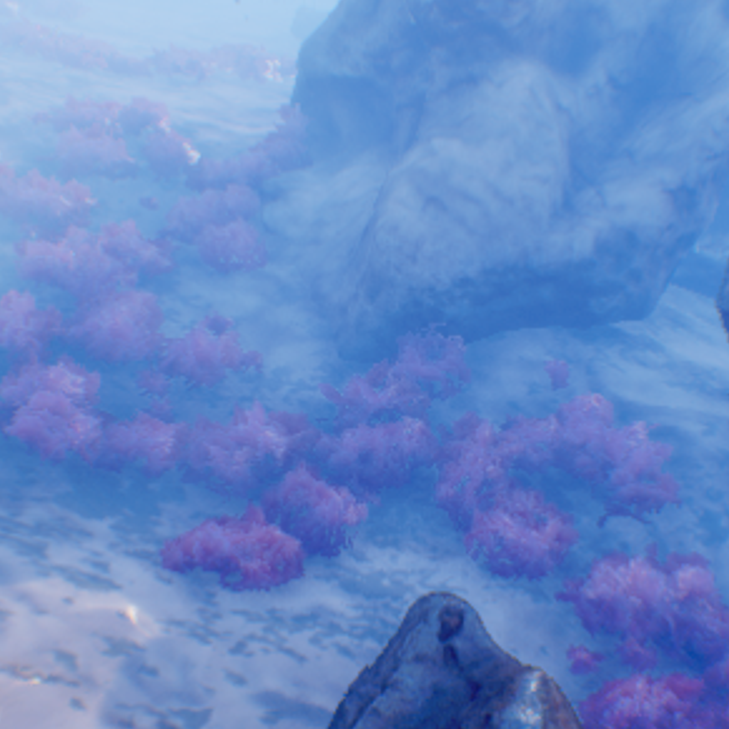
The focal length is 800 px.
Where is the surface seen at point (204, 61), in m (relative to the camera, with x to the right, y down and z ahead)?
(-4.89, -9.29, 25.33)

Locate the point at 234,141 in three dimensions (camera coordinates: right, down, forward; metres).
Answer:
(-2.76, -4.74, 17.50)

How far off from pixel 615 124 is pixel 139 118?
9782 millimetres

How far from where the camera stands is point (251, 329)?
13074mm

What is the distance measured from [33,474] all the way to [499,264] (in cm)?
716

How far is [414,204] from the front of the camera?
1229 centimetres

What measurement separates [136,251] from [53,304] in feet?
6.25

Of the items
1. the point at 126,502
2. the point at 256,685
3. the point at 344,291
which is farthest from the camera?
the point at 344,291

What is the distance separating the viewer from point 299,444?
35.9 ft

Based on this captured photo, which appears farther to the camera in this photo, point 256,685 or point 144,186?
point 144,186

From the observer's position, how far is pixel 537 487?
10.3 metres

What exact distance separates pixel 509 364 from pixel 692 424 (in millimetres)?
2809

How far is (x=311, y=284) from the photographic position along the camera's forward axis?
1362 centimetres

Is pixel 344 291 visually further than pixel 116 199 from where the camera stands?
No

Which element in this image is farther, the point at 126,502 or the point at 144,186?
the point at 144,186

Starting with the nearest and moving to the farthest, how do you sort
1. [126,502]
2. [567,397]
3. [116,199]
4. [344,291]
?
[126,502] → [567,397] → [344,291] → [116,199]

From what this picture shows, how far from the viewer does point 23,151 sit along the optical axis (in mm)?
16424

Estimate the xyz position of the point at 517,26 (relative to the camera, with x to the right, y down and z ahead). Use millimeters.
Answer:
(2447, -5345, 12890)

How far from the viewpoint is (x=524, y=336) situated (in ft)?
41.7

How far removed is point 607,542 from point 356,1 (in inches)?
431

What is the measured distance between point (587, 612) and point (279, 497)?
3865mm

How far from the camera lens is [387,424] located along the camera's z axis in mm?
11102

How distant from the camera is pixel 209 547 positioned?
8.30 meters
